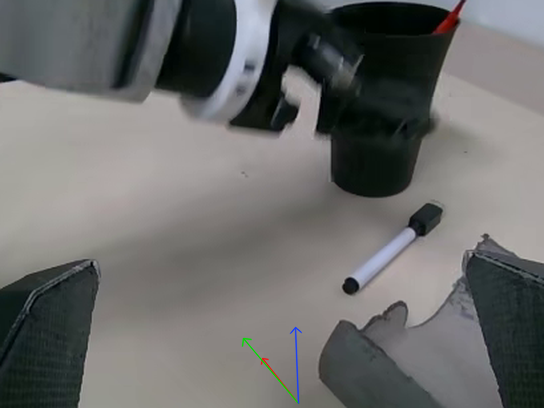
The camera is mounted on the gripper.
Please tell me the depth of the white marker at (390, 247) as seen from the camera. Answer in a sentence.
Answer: The range from the camera to the white marker at (390, 247) is 0.311 m.
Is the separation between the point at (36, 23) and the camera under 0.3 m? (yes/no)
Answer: Yes.
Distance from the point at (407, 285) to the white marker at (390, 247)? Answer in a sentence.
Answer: The straight-line distance between the white marker at (390, 247) and the point at (407, 285) is 0.027 m.
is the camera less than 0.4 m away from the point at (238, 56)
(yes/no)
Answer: Yes.
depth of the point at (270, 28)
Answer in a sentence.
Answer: In this image, the depth of the point at (270, 28) is roughly 0.221 m.
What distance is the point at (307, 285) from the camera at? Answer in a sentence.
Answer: By my estimate, the point at (307, 285) is 0.291 m from the camera.
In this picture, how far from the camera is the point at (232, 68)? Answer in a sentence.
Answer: The scene depth at the point at (232, 68) is 0.215 m.
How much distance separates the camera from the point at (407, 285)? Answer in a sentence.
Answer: The point at (407, 285) lies at roughly 0.292 m from the camera.
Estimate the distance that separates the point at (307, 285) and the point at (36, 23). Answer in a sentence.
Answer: The point at (307, 285) and the point at (36, 23) sit about 0.186 m from each other.
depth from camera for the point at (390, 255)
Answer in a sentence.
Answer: The distance from the camera to the point at (390, 255) is 0.307 m.
